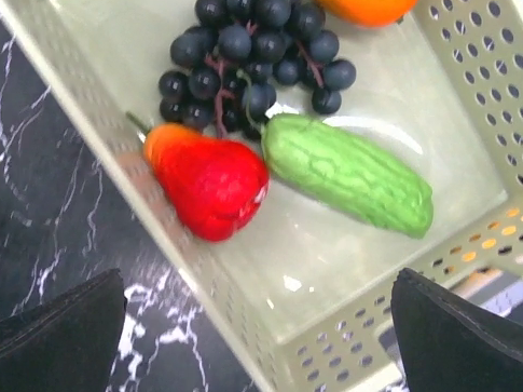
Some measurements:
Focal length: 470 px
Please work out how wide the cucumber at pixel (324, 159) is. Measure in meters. 0.042 m
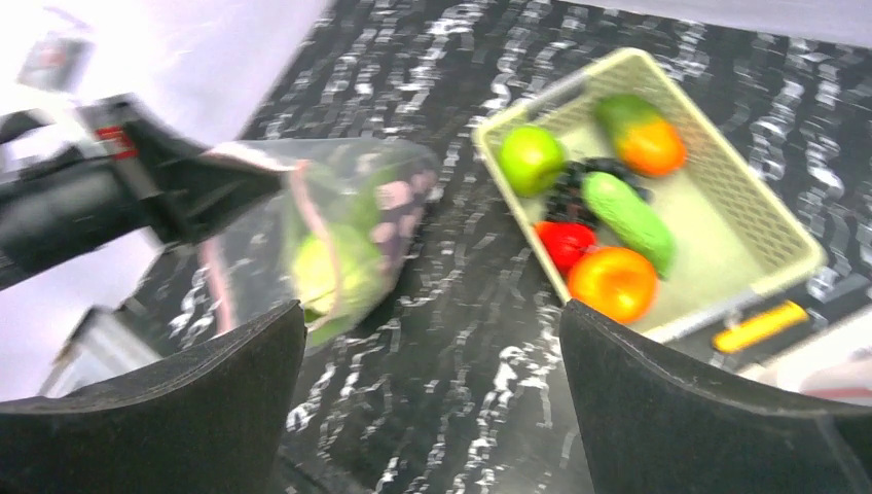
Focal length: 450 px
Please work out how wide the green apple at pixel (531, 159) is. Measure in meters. 0.071 m
